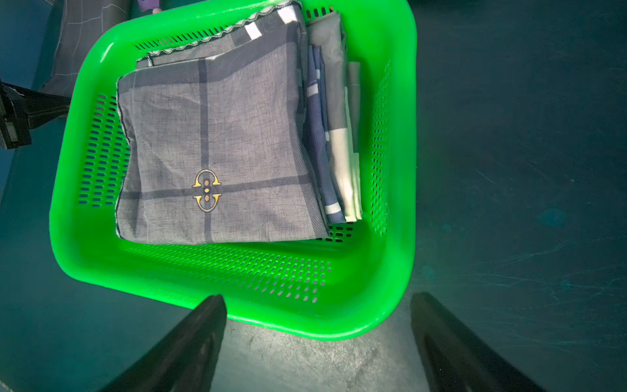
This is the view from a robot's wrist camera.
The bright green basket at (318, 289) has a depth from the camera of 7.1 in.
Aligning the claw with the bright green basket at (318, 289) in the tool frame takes 0.2 in to the right and 2.4 in down.
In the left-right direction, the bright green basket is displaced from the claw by 0.2 in to the right.
